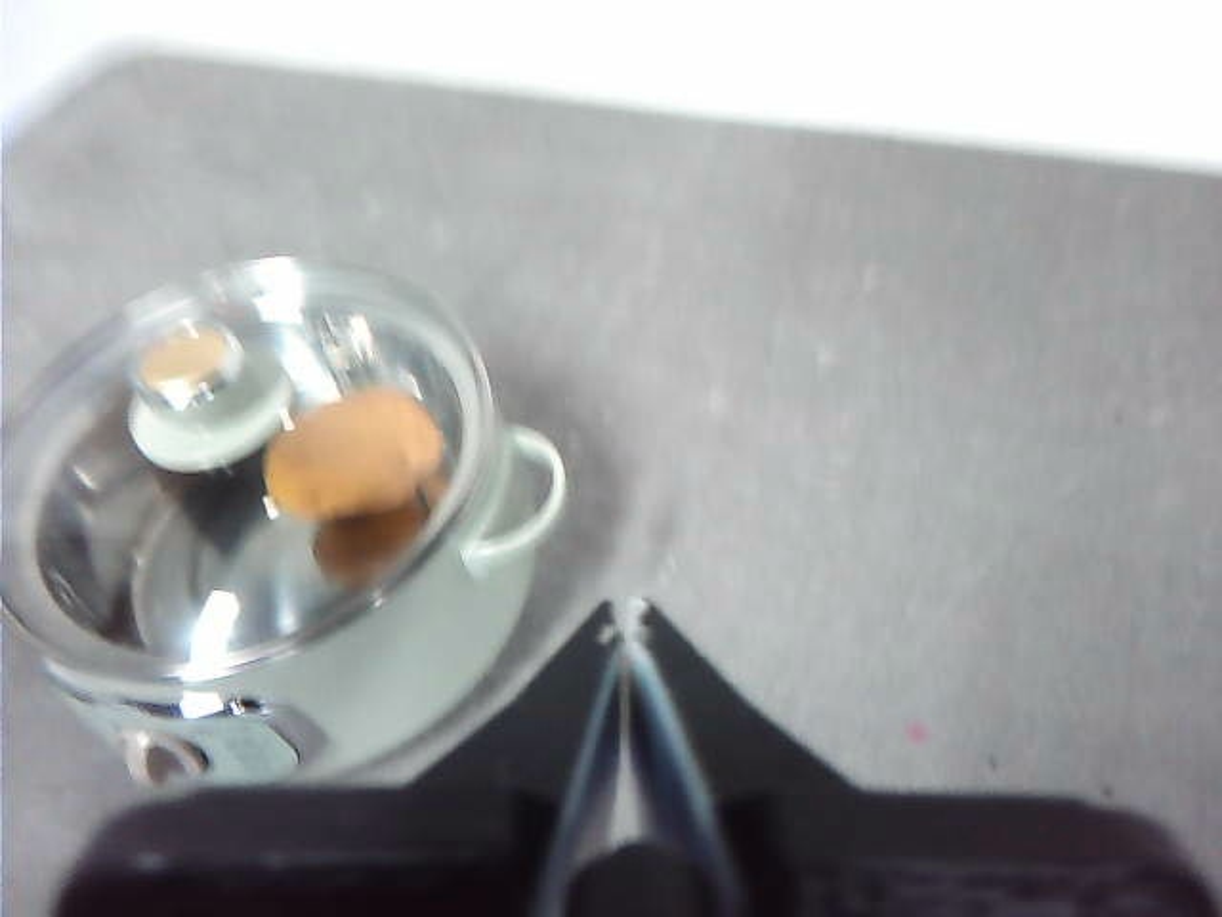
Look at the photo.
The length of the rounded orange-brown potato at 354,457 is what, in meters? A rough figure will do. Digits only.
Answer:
0.09
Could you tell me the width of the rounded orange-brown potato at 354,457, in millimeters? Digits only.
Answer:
61
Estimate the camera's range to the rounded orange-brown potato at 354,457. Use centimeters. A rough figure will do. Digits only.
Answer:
44
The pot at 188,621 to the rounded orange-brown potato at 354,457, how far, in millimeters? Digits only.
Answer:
134
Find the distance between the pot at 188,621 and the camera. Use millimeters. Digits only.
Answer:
467
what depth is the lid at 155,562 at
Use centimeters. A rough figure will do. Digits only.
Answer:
47
